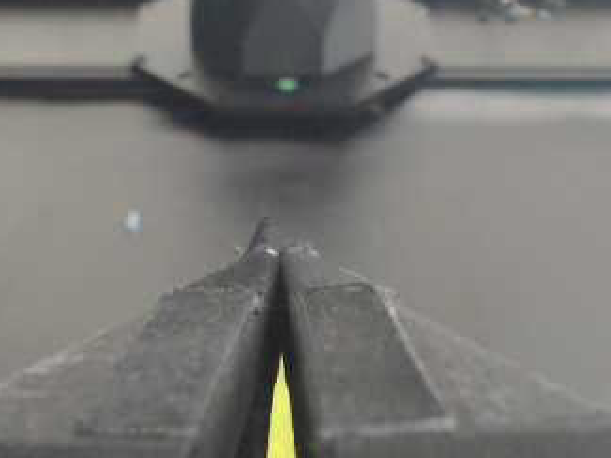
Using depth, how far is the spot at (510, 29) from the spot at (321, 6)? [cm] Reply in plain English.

I get 23.5 centimetres.

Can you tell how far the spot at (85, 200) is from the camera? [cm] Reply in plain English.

I'd say 72.7 centimetres.

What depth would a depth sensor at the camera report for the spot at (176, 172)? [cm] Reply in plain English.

76.0 centimetres, roughly.

